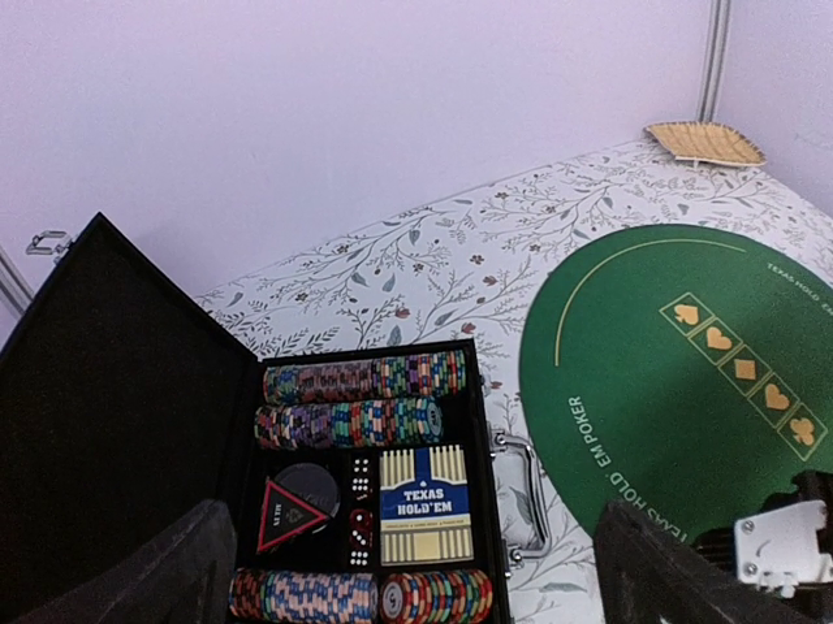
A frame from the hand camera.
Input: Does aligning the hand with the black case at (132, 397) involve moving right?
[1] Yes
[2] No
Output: 2
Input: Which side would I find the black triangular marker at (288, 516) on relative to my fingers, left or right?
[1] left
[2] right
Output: 1
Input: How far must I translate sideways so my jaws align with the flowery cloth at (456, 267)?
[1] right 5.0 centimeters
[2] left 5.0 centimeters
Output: 1
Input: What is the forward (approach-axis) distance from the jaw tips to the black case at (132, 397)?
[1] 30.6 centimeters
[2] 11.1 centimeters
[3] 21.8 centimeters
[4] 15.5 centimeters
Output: 4
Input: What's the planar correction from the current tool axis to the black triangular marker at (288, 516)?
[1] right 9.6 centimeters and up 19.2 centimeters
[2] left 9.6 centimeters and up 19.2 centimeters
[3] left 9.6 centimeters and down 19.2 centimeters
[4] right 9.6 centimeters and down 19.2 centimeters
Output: 3
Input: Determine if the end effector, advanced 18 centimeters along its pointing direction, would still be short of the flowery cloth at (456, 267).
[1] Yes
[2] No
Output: 1
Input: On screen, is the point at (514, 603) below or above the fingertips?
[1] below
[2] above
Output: 1
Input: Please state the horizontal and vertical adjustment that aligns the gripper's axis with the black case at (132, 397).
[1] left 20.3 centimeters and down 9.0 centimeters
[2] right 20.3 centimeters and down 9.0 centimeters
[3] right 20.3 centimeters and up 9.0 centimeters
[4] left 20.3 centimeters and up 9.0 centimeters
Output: 1
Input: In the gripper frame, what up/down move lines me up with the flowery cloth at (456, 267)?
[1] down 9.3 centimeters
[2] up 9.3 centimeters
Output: 1
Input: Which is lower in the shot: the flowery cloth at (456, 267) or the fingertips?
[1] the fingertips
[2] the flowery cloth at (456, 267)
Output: 1
